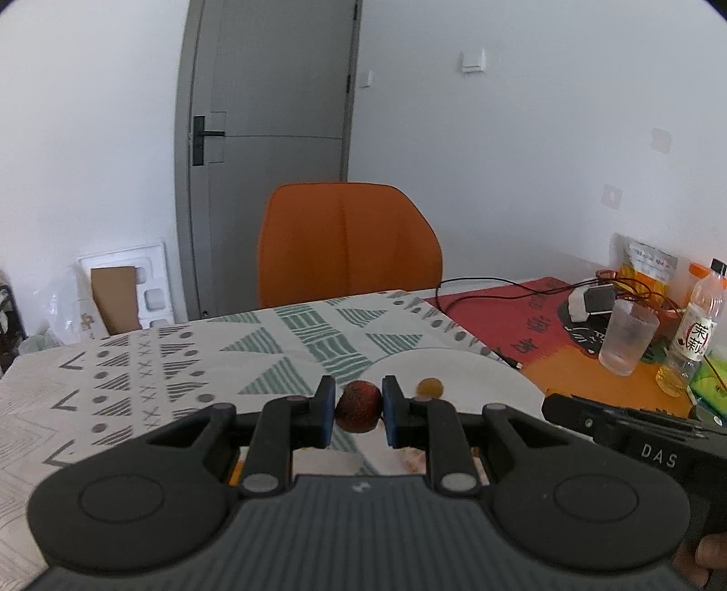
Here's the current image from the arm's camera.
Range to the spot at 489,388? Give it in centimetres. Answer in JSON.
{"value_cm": 34.0}
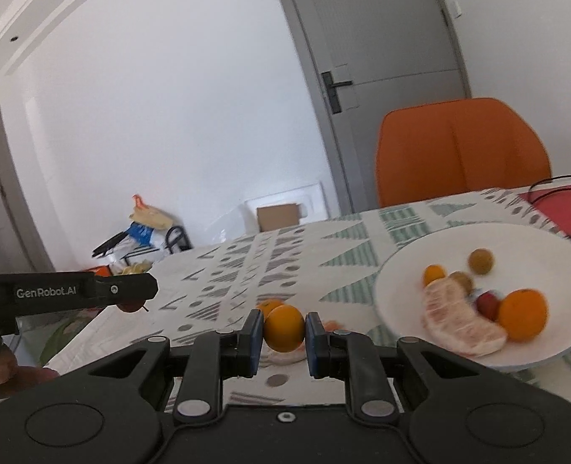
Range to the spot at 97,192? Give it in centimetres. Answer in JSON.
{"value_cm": 199.0}
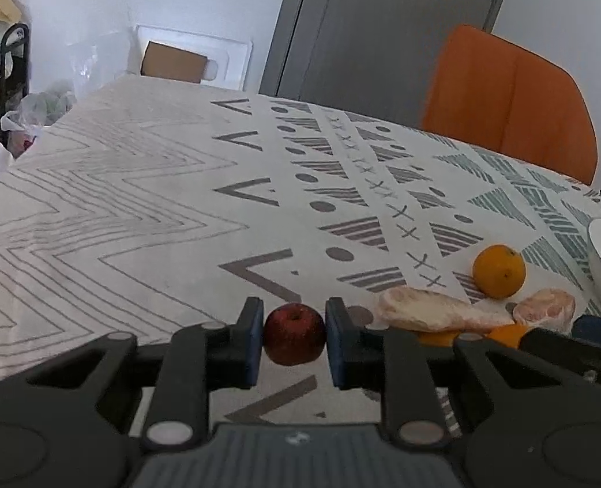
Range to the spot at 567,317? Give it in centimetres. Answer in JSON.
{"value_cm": 24.9}
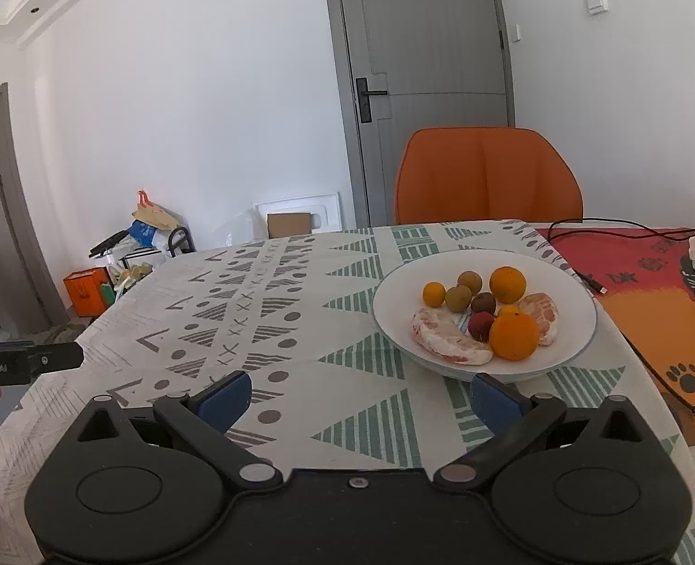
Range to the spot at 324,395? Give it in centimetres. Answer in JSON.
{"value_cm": 26.1}
